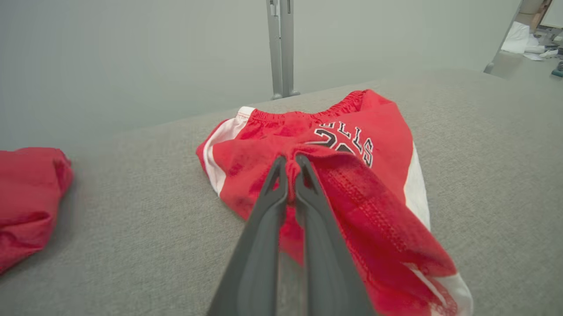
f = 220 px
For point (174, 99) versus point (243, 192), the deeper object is point (174, 99).
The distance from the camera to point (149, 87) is 22.3 in.
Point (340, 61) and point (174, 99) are 21.3 in apart.
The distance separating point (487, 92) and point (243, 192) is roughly 19.6 in.
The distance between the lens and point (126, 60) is 20.2 in.
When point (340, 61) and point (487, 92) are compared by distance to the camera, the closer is point (487, 92).
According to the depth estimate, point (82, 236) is 7.5 in from the camera.
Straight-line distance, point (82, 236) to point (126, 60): 19.0 in.
